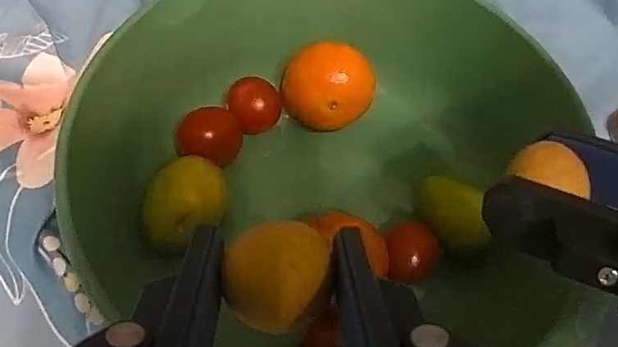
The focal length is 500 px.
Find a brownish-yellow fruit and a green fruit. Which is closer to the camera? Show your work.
Brownish-yellow fruit: pixel (275, 265), depth: about 10.2 cm
Green fruit: pixel (189, 192), depth: about 20.5 cm
Compare the depths: 10.2 < 20.5
Closer: brownish-yellow fruit
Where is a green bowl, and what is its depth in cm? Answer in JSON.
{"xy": [466, 88], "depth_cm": 24.2}
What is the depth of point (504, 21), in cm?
20.9
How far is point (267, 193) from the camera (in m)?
0.24
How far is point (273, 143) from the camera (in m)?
0.26
